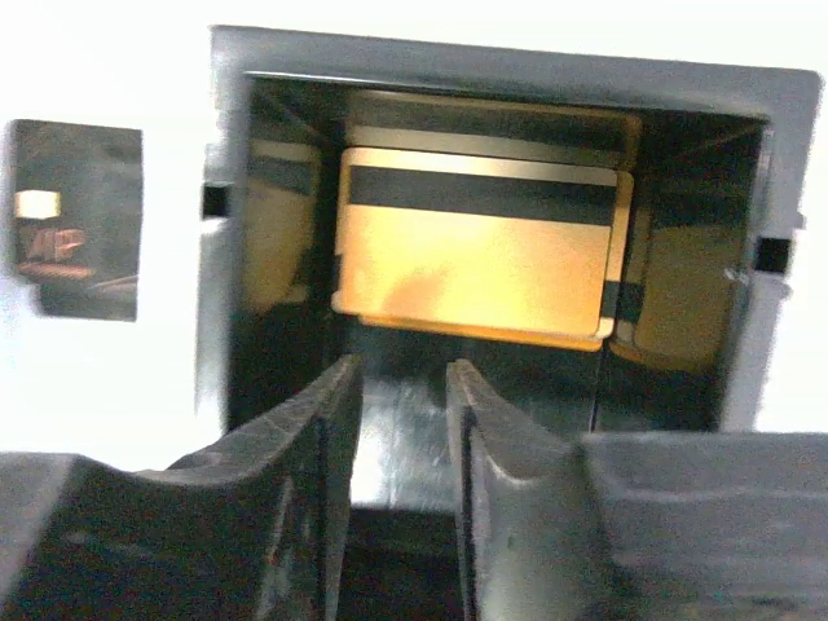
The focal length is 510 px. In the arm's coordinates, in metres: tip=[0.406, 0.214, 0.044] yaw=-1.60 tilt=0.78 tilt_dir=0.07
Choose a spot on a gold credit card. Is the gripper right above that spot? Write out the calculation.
Gold credit card: at (476, 247)
Spot straight below the gripper: (422, 346)
Gap right in the picture ≈ 0.018 m
Gap up in the picture ≈ 0.035 m
Picture right, in the arm's axes = (cos(yaw), sin(yaw)) = (cos(-1.60), sin(-1.60)) = (-0.029, -1.000)
Picture up, in the arm's axes = (-sin(yaw), cos(yaw)) = (1.000, -0.029)
Move = gap right × picture right + gap up × picture up = 0.018 × (-0.029, -1.000) + 0.035 × (1.000, -0.029) = (0.034, -0.019) m
Target = tip + move = (0.406, 0.214) + (0.034, -0.019) = (0.440, 0.195) m
Distance to move = √(0.034² + (-0.019)²) = 0.039 m
Lined up (within 0.02 m)? 0.039 ≥ 0.02, so no
